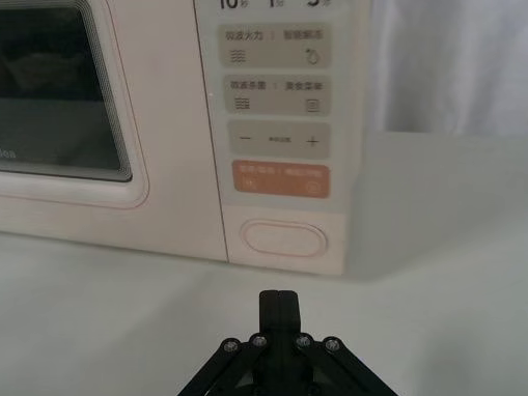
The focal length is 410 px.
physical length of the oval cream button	5.8 cm
